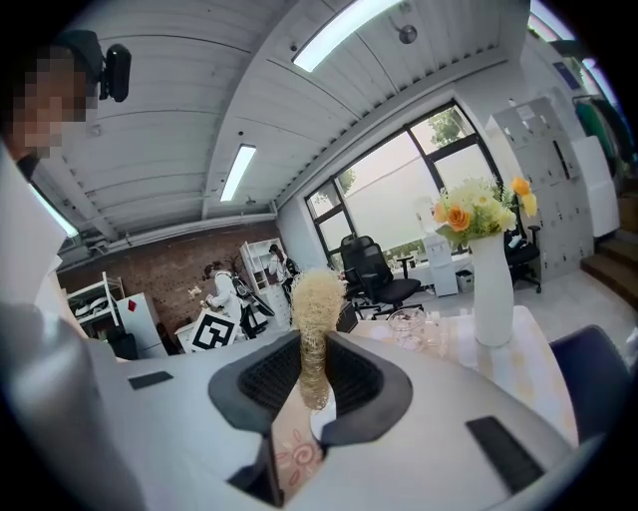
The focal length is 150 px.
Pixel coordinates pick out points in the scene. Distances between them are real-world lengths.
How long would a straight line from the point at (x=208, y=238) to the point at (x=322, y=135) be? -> Approximately 3.08 m.
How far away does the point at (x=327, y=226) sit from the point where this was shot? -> Approximately 3.43 m.
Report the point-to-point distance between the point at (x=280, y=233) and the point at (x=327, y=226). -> Approximately 1.47 m.
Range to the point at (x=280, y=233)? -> Approximately 4.18 m.
